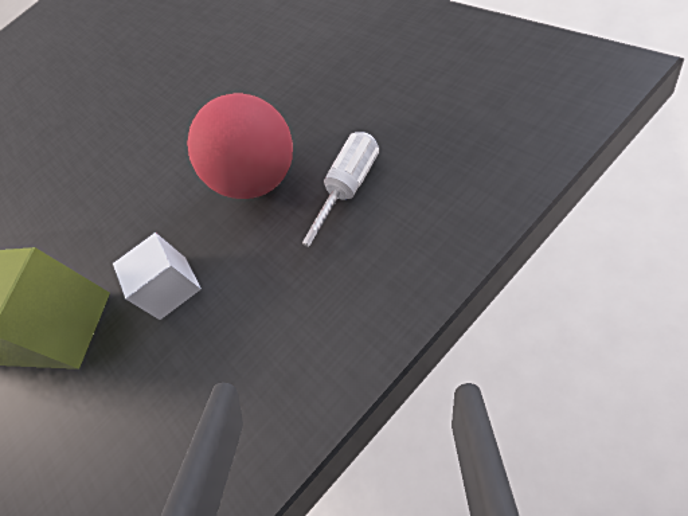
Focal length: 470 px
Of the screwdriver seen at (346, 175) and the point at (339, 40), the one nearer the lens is the screwdriver seen at (346, 175).
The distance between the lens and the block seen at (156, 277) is 0.276 meters.
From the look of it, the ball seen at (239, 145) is 0.276 meters from the camera.
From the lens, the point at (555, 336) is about 1.010 meters away.
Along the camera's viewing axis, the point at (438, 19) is 0.362 meters out.
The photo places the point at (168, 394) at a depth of 0.271 meters.
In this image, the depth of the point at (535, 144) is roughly 0.276 meters.
